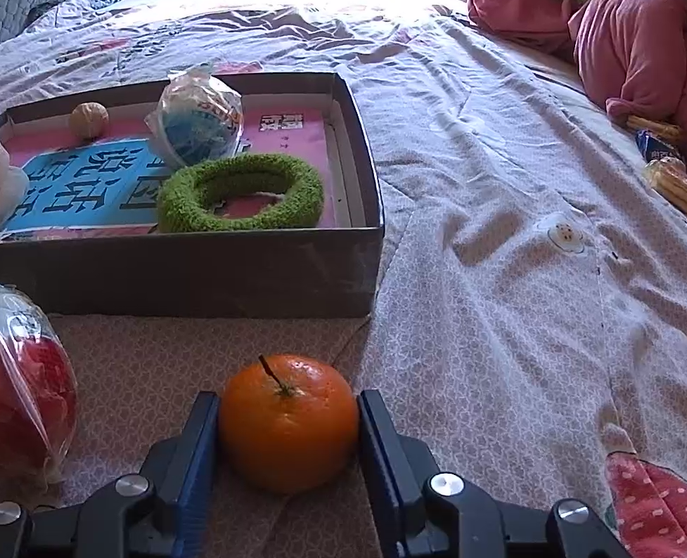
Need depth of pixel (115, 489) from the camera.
roughly 69 mm
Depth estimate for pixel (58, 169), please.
roughly 243 mm
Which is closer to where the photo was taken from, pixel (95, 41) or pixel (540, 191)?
pixel (540, 191)
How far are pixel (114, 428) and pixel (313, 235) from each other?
roughly 90 mm
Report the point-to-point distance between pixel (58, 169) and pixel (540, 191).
roughly 324 mm
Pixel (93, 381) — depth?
roughly 129 mm
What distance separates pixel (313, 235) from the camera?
roughly 139 mm
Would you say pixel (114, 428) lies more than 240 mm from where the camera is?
no
